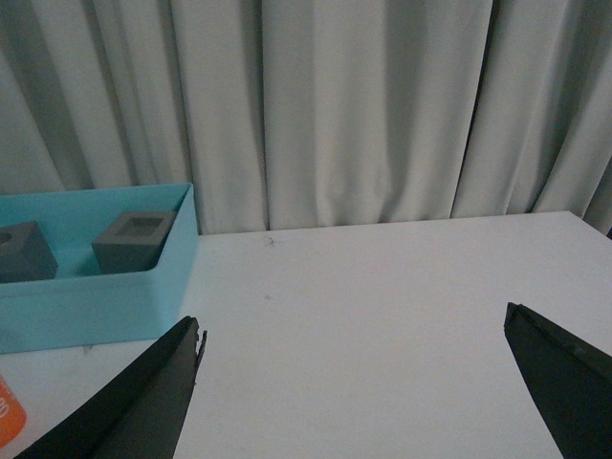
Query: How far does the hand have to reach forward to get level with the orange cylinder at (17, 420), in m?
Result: Approximately 0.140 m.
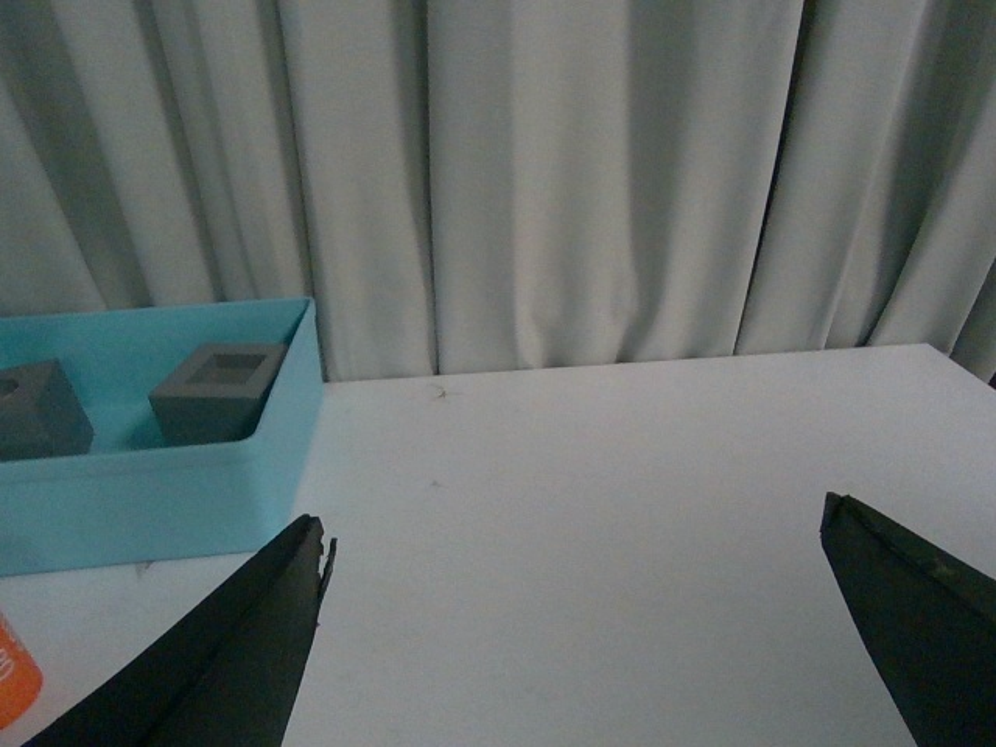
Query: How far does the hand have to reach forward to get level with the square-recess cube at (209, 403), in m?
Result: Approximately 0.327 m.
